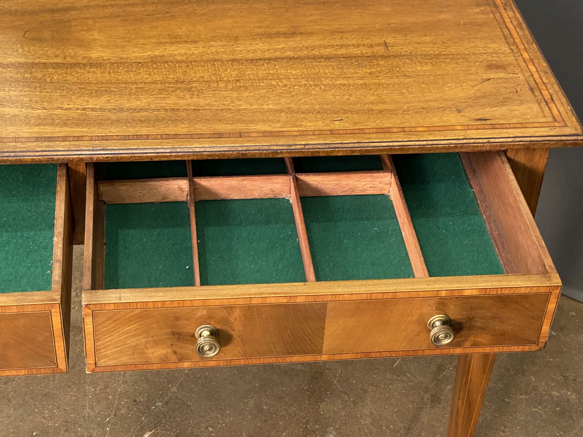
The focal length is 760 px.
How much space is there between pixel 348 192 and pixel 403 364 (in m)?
0.52

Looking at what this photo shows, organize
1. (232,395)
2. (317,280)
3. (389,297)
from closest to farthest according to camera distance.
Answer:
(389,297)
(317,280)
(232,395)

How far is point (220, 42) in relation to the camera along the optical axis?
113 centimetres

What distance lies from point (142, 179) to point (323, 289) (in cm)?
36

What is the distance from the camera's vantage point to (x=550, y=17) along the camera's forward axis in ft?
4.85

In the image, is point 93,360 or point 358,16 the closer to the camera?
point 93,360

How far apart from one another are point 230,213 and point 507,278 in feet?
1.38

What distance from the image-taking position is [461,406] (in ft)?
3.91

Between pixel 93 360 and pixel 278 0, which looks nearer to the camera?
pixel 93 360

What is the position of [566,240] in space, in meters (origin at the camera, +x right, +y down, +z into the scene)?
(0.59, 0.05, 1.62)

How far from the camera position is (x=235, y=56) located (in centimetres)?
110

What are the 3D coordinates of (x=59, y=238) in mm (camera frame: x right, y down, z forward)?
(-292, 25, 957)

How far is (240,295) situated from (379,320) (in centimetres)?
18

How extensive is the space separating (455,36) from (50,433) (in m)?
0.99

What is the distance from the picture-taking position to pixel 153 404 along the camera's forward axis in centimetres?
145

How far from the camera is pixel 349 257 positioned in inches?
42.9

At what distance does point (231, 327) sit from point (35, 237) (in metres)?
0.33

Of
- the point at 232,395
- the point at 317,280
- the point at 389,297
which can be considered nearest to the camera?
the point at 389,297

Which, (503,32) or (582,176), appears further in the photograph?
(582,176)

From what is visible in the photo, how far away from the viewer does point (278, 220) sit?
1132 mm

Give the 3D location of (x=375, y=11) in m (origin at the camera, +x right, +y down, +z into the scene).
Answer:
(0.13, -0.33, 1.21)

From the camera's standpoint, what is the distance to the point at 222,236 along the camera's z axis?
1104 millimetres

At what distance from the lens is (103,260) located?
3.43 ft
